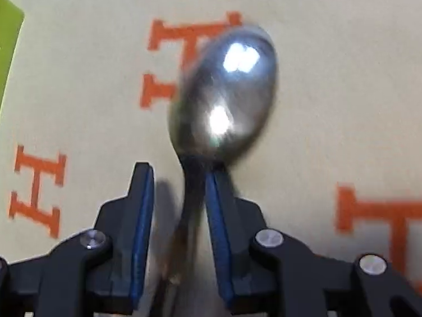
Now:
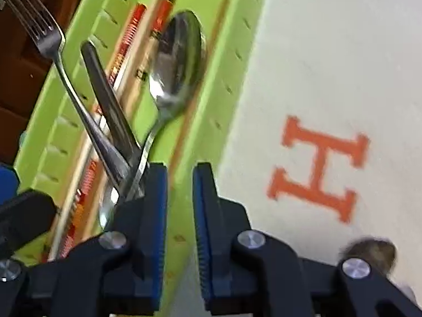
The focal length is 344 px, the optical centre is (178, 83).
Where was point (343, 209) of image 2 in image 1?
[51, 224]
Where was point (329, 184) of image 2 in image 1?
[41, 202]
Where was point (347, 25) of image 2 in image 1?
[61, 49]
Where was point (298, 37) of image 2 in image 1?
[28, 71]
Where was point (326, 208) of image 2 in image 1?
[41, 224]
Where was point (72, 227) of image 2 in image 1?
out of view
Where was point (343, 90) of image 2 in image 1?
[50, 113]
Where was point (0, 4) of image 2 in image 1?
out of view
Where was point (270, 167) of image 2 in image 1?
[9, 190]
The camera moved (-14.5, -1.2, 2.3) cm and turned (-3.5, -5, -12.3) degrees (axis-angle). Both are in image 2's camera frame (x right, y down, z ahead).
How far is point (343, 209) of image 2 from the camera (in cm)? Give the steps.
Match in image 1: (51, 224)
Lens distortion: too large to triangulate
Estimated depth: about 14.6 cm
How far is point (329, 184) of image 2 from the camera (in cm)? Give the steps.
Match in image 1: (41, 202)
Lens distortion: too large to triangulate
Estimated depth: about 15.5 cm
